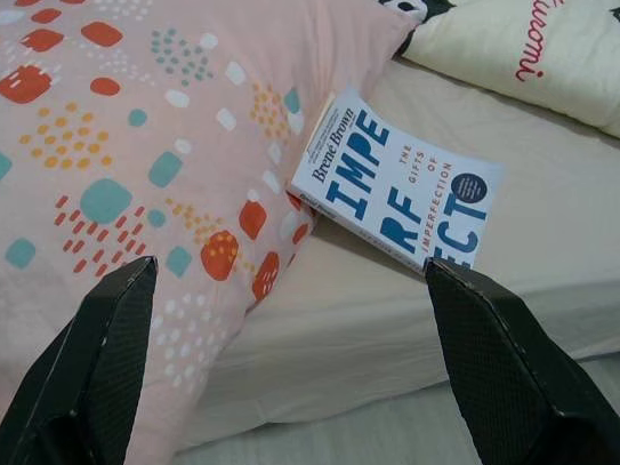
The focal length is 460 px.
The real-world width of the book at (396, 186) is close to 7.8 inches.
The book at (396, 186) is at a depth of 18.5 inches.
